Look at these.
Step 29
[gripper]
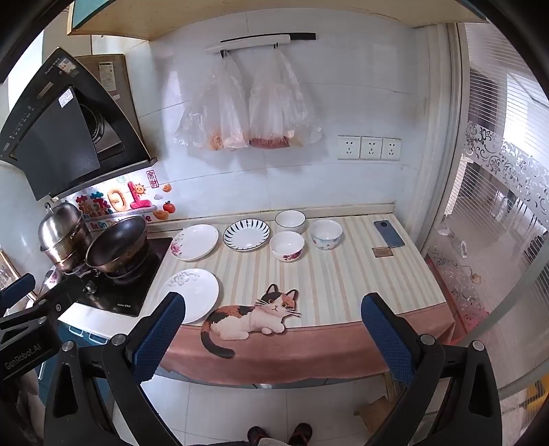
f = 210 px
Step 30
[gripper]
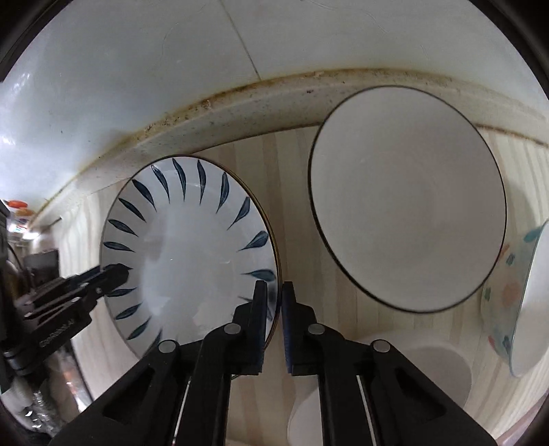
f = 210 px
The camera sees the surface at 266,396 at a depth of 14.0 cm.
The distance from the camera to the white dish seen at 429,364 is 11.2 cm.
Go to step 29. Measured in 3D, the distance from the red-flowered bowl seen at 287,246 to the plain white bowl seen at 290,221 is 13.4 cm.
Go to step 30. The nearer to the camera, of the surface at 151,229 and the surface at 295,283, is the surface at 295,283.
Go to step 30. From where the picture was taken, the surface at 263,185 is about 15.4 cm away.
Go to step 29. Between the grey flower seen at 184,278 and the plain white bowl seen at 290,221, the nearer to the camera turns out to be the grey flower.
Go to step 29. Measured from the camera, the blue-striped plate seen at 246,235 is 81.4 cm away.
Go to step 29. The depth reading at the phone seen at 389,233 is 73.0 cm.
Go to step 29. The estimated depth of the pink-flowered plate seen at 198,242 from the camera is 80.6 cm.
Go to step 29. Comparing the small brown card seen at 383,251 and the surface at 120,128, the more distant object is the small brown card seen at 383,251.
